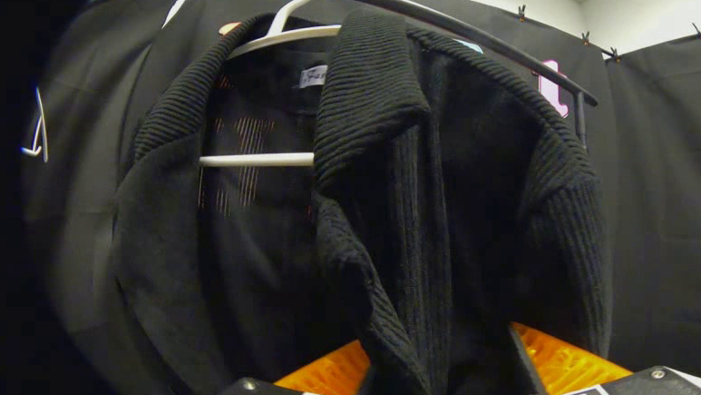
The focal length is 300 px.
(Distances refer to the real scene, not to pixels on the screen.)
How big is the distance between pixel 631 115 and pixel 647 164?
10.96 inches

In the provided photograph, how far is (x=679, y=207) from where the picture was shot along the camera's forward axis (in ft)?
1.721

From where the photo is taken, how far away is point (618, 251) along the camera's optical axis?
772mm

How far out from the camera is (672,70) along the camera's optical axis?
508 mm

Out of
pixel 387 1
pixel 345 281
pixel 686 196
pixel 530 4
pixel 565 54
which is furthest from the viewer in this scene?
pixel 530 4

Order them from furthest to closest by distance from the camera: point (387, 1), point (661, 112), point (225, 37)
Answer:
point (661, 112) > point (387, 1) > point (225, 37)

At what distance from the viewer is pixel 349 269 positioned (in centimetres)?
9.6

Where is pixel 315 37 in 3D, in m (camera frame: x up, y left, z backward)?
(0.129, 0.035, -0.183)

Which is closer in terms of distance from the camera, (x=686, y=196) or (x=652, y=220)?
(x=686, y=196)

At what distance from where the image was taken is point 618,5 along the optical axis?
3.269ft

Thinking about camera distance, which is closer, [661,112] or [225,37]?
[225,37]

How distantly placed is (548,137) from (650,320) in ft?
4.002

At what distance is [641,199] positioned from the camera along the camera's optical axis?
703 millimetres

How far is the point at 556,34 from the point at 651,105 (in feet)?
1.890

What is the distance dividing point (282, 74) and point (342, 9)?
0.944m

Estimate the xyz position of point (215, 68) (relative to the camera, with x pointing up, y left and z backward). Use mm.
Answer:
(95, 103, -168)

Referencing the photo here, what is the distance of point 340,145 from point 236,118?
0.130 metres

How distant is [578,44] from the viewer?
847mm

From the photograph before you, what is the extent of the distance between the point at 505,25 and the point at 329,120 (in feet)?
4.004

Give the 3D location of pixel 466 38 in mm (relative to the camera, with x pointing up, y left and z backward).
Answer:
(197, -111, -252)

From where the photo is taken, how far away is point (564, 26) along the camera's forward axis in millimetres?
1389

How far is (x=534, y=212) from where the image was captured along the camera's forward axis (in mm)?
110
